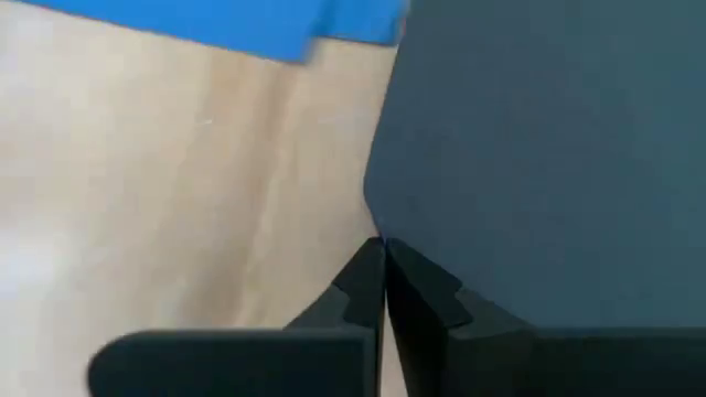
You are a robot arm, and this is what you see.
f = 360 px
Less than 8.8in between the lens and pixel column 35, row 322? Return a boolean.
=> true
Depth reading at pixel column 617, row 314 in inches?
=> roughly 5.0in
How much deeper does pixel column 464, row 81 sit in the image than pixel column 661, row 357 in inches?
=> roughly 4.2in
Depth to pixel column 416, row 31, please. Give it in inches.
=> roughly 5.7in
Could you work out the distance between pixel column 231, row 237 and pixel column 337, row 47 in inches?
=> roughly 3.4in
